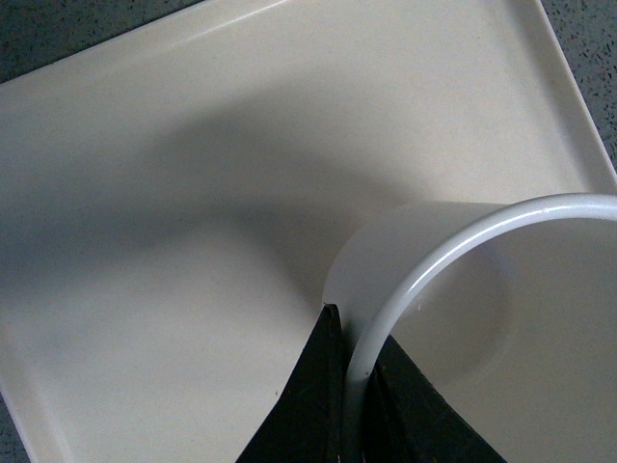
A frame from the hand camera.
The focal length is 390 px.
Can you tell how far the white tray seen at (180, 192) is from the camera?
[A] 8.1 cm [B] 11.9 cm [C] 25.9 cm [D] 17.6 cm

[D] 17.6 cm

